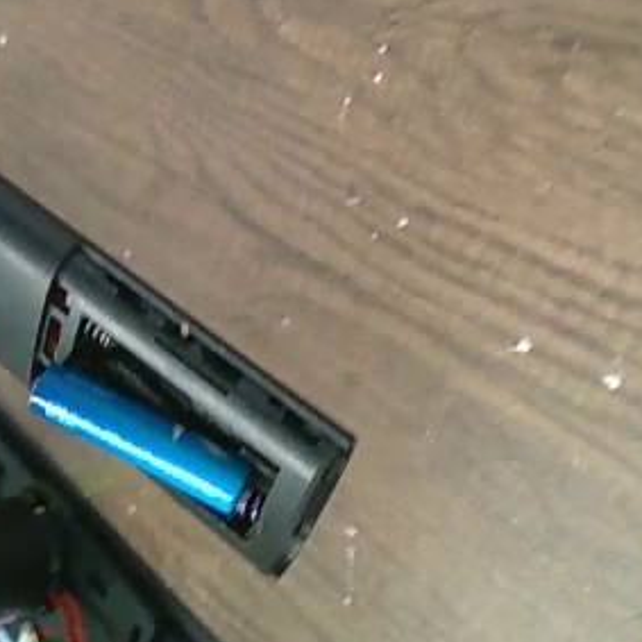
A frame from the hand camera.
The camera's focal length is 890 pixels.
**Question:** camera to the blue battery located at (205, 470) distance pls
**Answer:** The depth of the blue battery located at (205, 470) is 15.3 cm.

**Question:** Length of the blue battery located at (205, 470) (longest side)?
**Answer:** Along its longest axis, the blue battery located at (205, 470) measures 4.4 cm.

